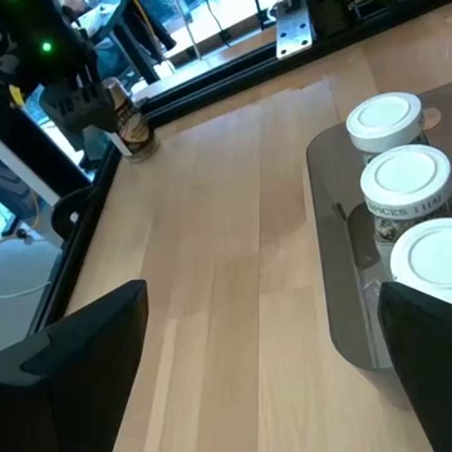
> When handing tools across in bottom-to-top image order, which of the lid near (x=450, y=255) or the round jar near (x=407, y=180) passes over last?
the round jar
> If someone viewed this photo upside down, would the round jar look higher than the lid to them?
no
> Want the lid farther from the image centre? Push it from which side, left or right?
left
